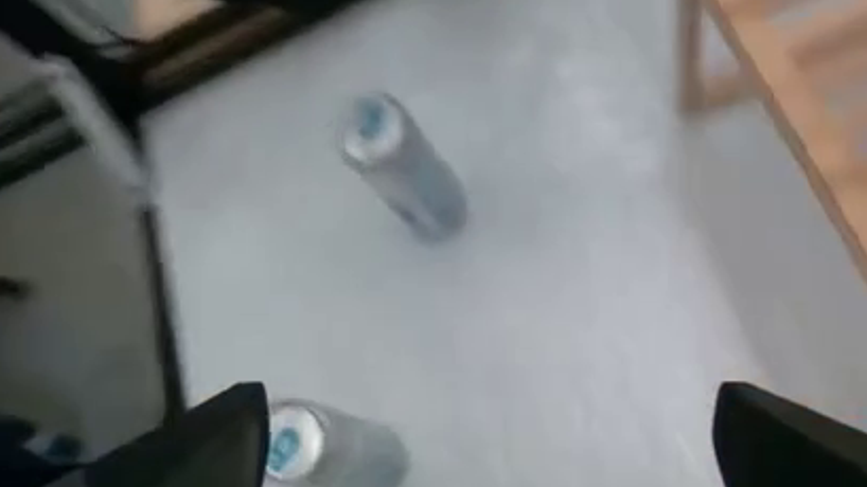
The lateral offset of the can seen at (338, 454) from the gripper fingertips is 6.5 centimeters to the left.
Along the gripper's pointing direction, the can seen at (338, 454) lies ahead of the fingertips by 24.3 centimeters.
